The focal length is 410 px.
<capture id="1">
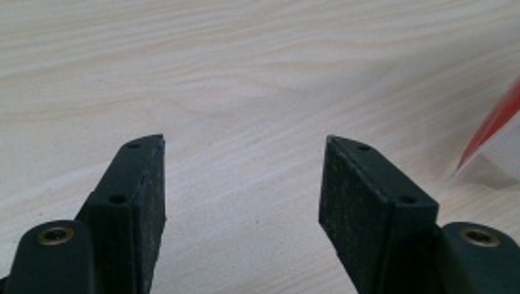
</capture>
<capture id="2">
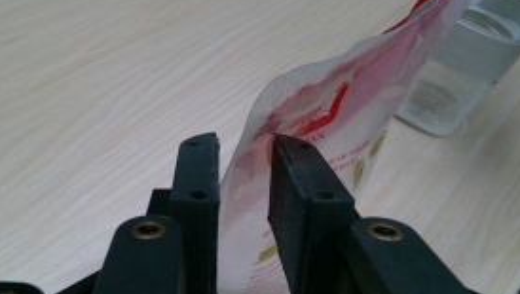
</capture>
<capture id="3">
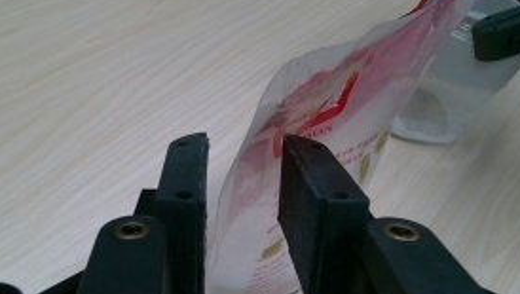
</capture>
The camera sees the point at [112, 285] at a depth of 59 millimeters.
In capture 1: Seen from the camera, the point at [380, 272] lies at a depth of 84 millimeters.
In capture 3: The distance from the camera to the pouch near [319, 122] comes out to 115 millimeters.
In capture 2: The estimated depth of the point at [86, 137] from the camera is 314 millimeters.
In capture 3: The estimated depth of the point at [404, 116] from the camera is 360 millimeters.
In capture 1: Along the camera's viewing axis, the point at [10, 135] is 159 millimeters out.
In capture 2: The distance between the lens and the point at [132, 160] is 308 millimeters.
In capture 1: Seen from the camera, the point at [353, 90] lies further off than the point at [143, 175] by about 123 millimeters.
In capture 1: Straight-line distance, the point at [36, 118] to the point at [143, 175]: 106 millimeters.
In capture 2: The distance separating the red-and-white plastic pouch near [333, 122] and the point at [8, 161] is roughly 260 millimeters.
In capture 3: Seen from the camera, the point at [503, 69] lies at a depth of 312 millimeters.
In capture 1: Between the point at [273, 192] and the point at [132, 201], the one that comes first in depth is the point at [132, 201].
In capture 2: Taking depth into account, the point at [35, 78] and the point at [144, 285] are 346 millimeters apart.
